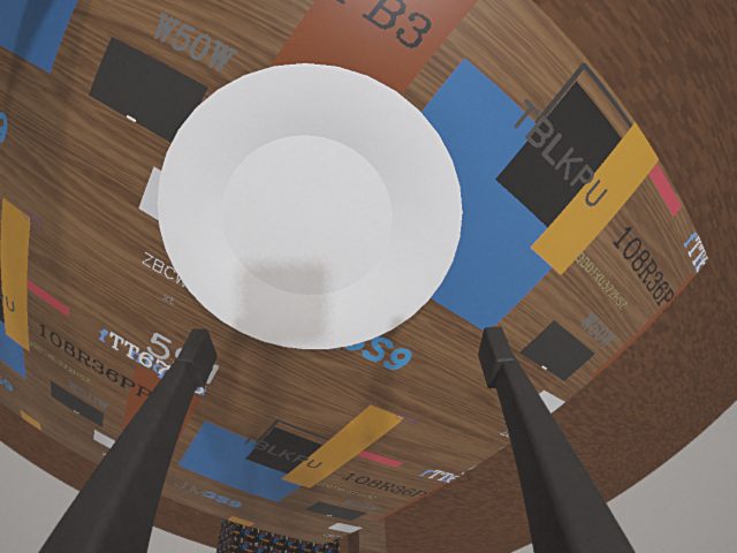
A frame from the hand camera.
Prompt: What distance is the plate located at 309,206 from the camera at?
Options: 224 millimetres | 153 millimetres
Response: 224 millimetres

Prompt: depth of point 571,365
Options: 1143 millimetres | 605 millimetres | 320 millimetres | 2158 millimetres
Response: 320 millimetres

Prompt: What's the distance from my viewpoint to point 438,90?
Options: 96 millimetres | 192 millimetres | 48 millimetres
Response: 192 millimetres

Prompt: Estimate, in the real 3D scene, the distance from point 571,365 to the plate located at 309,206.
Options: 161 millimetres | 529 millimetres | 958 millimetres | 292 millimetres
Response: 292 millimetres

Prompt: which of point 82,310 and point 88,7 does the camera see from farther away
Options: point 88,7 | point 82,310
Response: point 82,310

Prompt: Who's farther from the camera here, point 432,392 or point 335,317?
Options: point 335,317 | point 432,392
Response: point 432,392

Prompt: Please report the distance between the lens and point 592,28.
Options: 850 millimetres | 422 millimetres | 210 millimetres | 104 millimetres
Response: 850 millimetres

